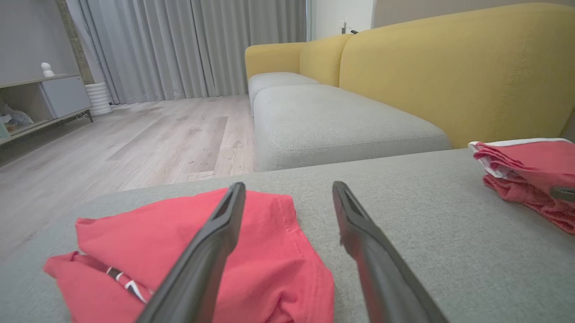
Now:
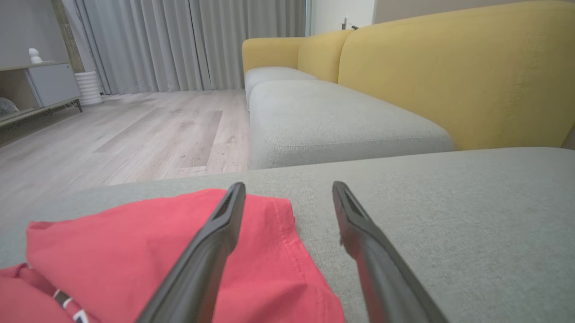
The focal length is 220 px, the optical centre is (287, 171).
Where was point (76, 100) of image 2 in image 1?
[87, 111]
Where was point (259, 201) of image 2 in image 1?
[265, 197]
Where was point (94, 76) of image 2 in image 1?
[103, 86]
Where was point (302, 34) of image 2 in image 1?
[304, 39]
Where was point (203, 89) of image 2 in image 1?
[208, 95]
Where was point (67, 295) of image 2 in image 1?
[118, 270]
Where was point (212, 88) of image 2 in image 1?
[217, 94]
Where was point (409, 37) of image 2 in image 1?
[405, 41]
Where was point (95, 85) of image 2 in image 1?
[104, 95]
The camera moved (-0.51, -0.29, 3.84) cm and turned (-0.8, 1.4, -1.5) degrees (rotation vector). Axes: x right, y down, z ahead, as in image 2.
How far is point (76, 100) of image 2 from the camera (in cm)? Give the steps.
Match in image 1: (87, 111)
Lens distortion: too large to triangulate
Estimated depth ≈ 209.7 cm
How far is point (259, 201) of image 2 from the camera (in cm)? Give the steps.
Match in image 1: (265, 197)
Lens distortion: small
With the camera's turn undone = (265, 197) rotated by (0.8, -1.4, 1.5) degrees = (259, 193)
Parallax in y = 193 - 201 = -8 px, too small to triangulate
Estimated depth ≈ 20.7 cm
